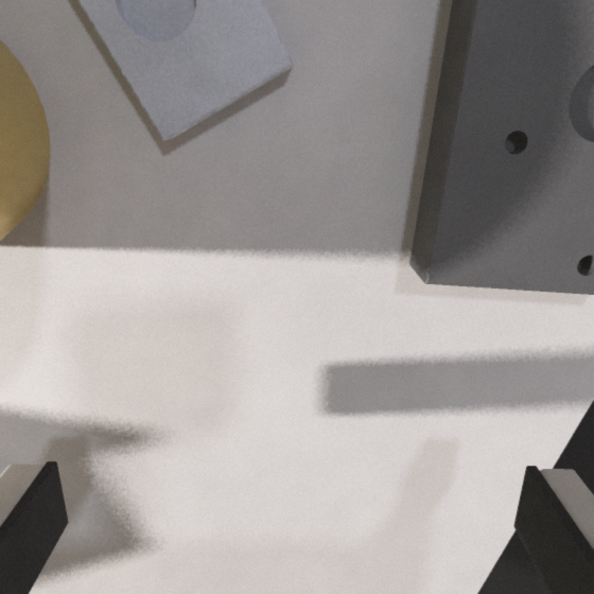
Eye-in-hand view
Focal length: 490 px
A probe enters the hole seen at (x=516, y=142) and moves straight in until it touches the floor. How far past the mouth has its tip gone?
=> 4 millimetres.
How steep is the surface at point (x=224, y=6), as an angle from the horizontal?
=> 0 degrees.
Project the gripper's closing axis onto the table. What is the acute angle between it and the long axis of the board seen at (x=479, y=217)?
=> 86 degrees.
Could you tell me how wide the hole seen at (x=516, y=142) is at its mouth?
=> 5 millimetres.
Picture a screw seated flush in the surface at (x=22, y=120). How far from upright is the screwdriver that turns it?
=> 80 degrees.
